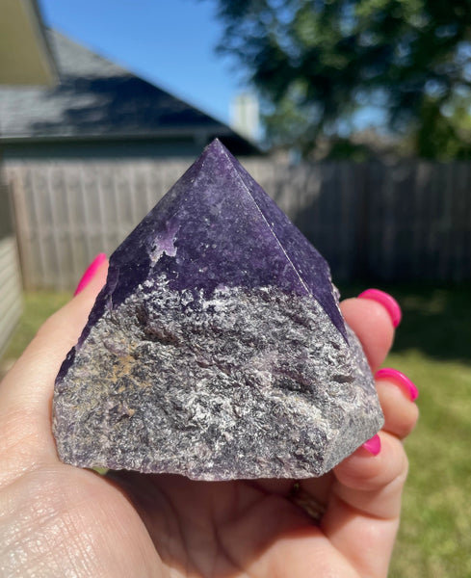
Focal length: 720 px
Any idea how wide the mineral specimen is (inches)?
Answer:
3.1 in
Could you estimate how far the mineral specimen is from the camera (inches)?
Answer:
7.1 in
